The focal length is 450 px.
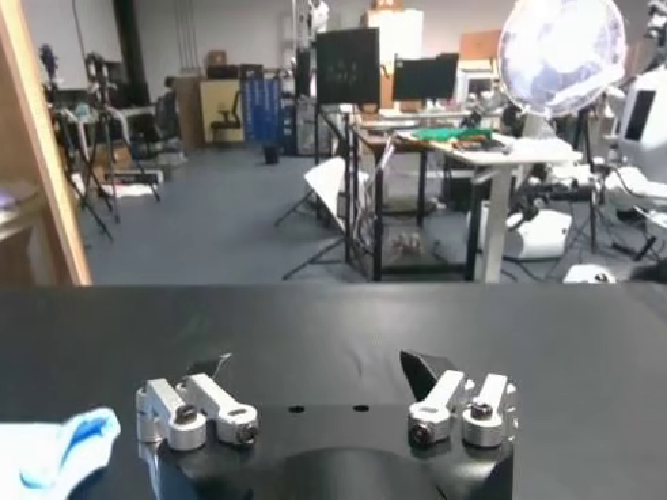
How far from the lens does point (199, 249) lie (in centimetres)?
296.4

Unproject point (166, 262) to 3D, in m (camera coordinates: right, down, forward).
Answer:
(-1.058, 0.081, 2.744)

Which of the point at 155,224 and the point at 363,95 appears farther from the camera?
the point at 155,224

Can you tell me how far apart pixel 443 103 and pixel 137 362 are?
3.798 meters

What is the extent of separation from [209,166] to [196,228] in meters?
2.520

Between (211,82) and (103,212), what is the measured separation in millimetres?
3964

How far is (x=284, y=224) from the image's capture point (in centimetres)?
340.1

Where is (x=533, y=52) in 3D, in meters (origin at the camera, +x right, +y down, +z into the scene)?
(0.568, -0.565, 1.331)

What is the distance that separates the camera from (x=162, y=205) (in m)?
3.962

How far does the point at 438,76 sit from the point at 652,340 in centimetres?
361.4

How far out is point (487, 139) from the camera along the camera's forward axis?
1.674 meters

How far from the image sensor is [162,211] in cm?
382.1

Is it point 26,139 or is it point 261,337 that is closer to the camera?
point 261,337

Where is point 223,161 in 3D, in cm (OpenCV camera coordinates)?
(-151.9, -121.7, 605.0)

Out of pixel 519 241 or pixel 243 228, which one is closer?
pixel 519 241

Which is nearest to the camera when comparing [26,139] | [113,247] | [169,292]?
[169,292]

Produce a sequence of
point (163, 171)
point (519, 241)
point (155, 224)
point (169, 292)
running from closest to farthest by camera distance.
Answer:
point (169, 292), point (519, 241), point (155, 224), point (163, 171)

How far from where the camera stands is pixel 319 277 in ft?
8.068

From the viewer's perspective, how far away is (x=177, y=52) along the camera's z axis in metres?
6.771

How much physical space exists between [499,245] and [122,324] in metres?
1.395

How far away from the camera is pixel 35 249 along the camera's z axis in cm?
112.1

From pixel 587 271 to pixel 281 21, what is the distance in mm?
6674

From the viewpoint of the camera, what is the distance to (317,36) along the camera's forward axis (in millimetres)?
2026
